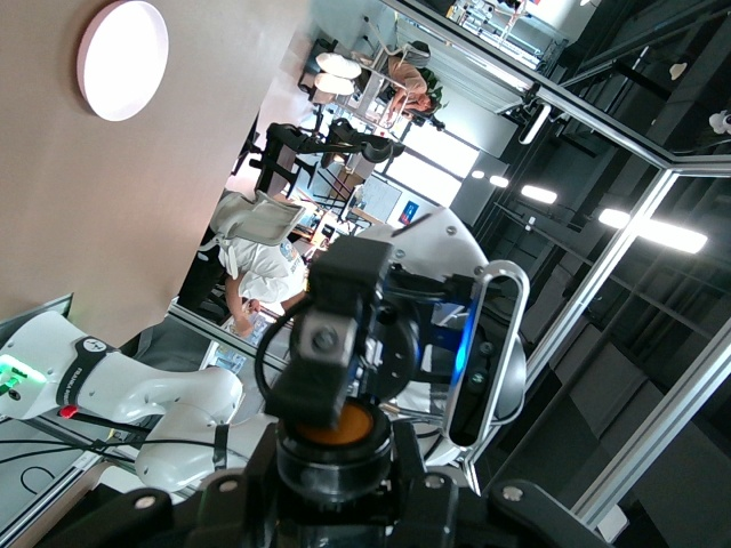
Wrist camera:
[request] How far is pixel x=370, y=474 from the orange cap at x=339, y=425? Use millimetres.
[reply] ~16 mm
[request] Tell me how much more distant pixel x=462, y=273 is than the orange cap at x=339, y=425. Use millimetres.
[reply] ~179 mm
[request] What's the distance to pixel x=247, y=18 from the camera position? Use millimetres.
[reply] ~1016 mm
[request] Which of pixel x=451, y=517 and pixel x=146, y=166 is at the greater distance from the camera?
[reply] pixel x=146, y=166
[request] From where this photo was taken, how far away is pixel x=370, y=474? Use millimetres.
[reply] ~118 mm
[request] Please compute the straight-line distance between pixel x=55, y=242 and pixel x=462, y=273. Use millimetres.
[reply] ~764 mm
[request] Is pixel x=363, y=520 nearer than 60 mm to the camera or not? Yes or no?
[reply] no
